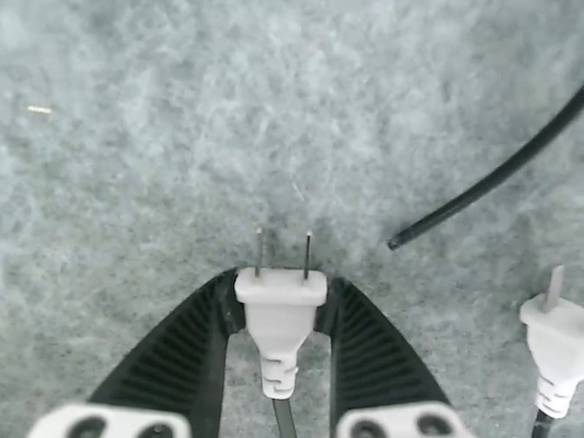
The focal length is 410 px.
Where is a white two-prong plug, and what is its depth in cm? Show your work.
Pixel: (280, 298)
Edge pixels: (236, 297), (313, 324)
Span in pixels = √((313 − 236)² + (324 − 297)²) = 82 px
Physical span ≈ 2.2 cm
Depth = focal length × physical span ÷ span in pixels = 410 × 2.2 ÷ 82 = 11.0 cm
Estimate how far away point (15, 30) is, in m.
0.089
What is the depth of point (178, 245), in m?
0.112
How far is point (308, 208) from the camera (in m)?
0.110
